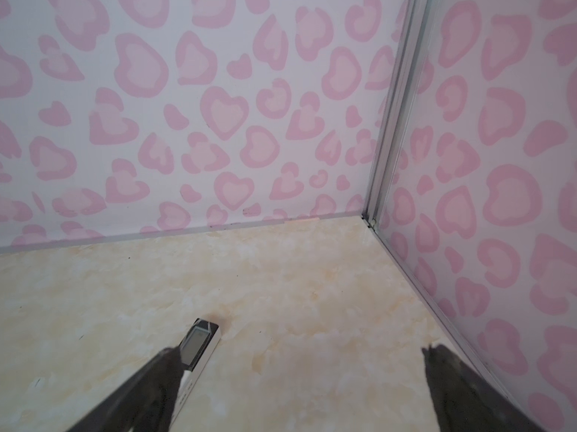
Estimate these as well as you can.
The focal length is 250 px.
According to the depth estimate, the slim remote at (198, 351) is 10.6 in from the camera.
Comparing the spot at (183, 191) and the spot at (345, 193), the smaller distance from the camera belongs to the spot at (183, 191).
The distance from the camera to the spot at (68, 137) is 15.3 in.
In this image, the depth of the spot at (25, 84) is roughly 13.7 in.
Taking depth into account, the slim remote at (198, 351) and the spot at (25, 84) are 15.6 in apart.
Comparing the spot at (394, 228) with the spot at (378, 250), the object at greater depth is the spot at (394, 228).
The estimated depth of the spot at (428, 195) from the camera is 16.3 in.
